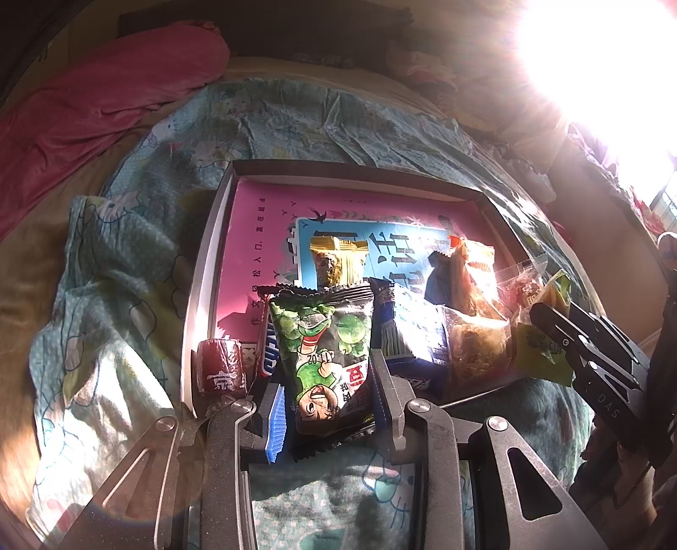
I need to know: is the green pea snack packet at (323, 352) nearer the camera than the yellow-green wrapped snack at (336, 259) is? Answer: yes
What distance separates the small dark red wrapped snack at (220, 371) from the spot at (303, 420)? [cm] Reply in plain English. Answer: Measured in 3D, the distance from the small dark red wrapped snack at (220, 371) to the spot at (303, 420) is 5.2 centimetres.
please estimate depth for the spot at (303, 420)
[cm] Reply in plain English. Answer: The spot at (303, 420) sits 9.2 centimetres from the camera.
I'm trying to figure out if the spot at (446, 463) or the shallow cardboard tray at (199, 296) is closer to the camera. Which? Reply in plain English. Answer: Out of the spot at (446, 463) and the shallow cardboard tray at (199, 296), closest to the camera is the spot at (446, 463).
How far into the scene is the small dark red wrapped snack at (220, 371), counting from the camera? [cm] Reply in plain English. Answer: Along the camera's viewing axis, the small dark red wrapped snack at (220, 371) is 11.7 centimetres out.
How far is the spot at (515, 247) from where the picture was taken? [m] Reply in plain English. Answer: From the lens, the spot at (515, 247) is about 0.240 metres away.
